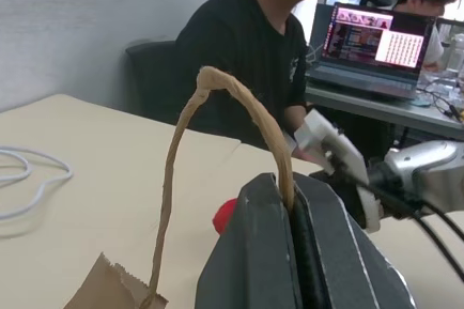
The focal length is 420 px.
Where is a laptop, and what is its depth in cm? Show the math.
Pixel: (374, 46)
Opposite edges: (325, 39), (422, 60)
Size in the image = √((422 − 325)² + (60 − 39)²) = 99 px
Actual size ≈ 31.2 cm
Distance from the camera = focal length × actual size ÷ size in the image = 420 × 31.2 ÷ 99 = 132.4 cm
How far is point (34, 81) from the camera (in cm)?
83.2
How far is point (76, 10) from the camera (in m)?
0.878
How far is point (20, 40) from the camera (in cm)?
77.9
